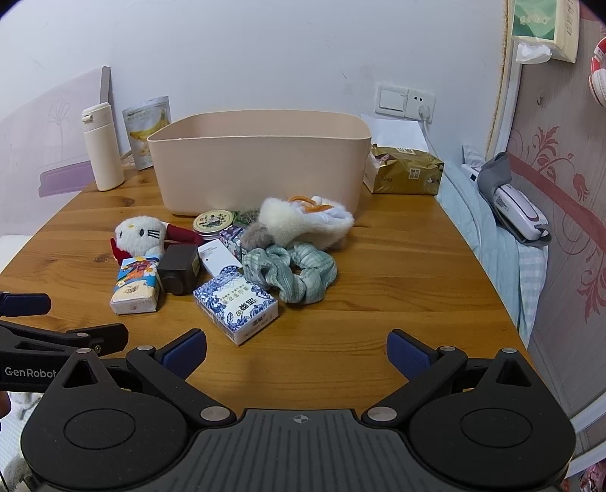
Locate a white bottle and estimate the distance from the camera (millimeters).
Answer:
(102, 148), 411 mm
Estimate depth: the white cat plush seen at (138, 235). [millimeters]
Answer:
272
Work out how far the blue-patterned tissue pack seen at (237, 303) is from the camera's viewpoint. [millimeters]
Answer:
225
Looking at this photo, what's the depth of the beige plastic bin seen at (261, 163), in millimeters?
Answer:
303
